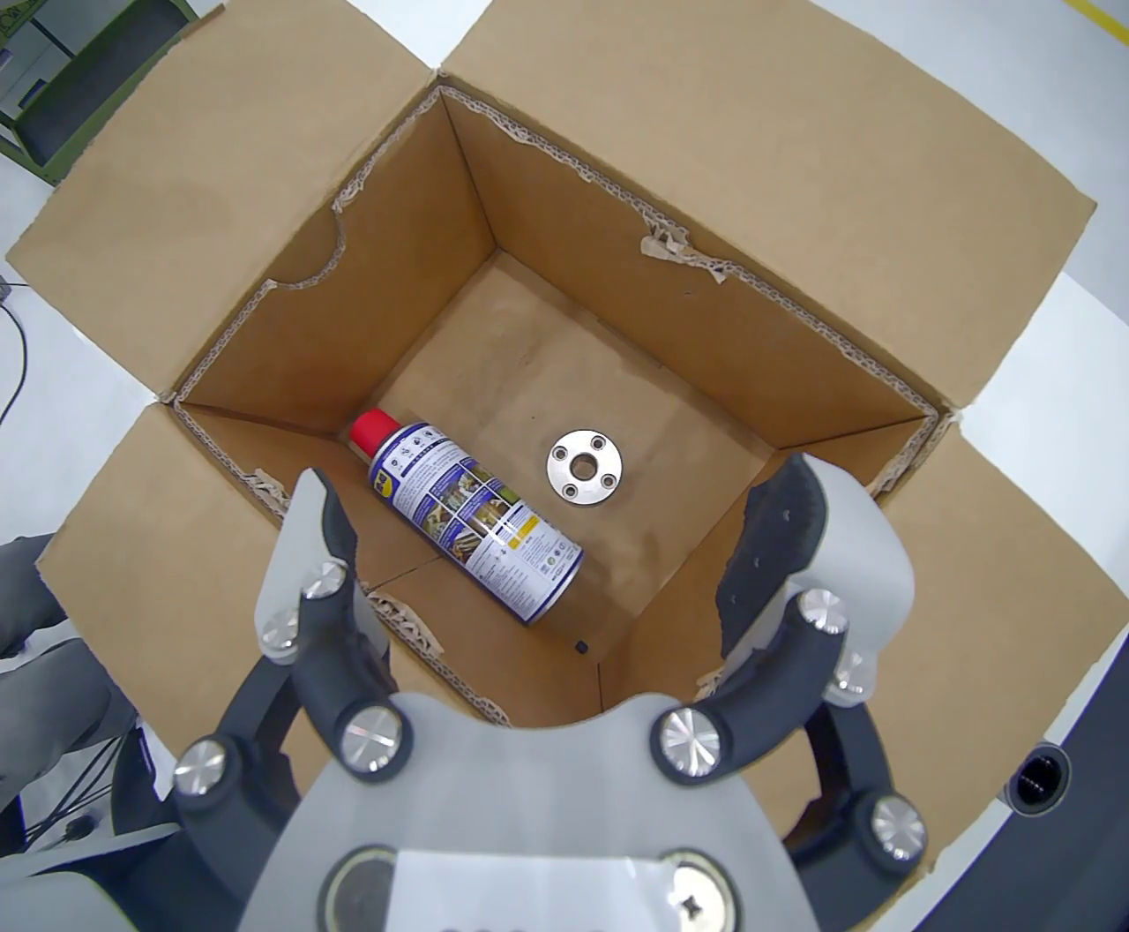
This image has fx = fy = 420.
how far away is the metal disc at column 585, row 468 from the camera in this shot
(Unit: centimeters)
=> The camera is 33.0 cm from the metal disc at column 585, row 468.
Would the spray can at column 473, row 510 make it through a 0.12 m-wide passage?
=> Yes
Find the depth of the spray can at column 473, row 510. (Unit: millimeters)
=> Close to 280 mm.
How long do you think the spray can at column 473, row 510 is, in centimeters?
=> Somewhere around 19.1 cm.
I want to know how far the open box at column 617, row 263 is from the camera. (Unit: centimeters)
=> It's about 25.3 cm away.
